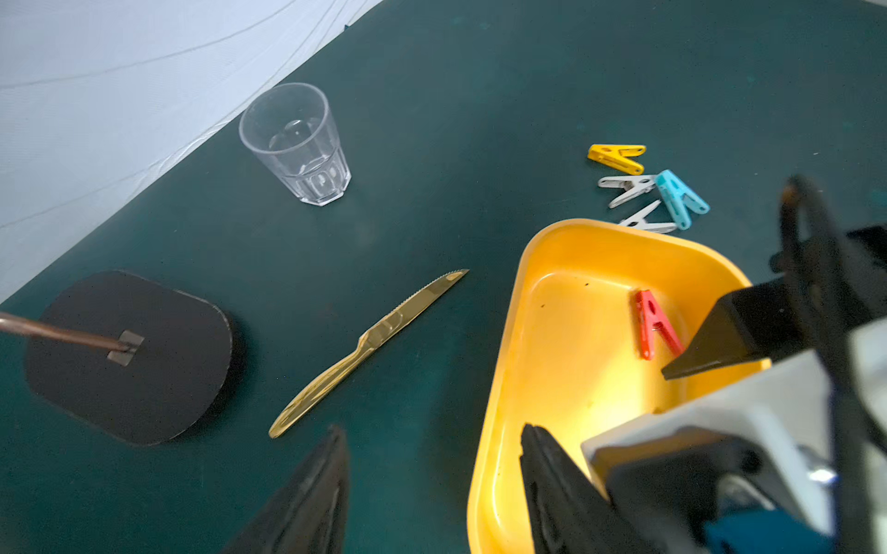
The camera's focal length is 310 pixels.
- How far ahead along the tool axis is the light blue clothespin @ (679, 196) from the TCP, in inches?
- Something like 9.3 in.
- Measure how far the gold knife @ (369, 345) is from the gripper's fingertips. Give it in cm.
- Looks like 20.0 cm.
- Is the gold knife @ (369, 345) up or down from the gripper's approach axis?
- Move the gripper down.
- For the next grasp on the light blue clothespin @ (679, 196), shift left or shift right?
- Looks like right.
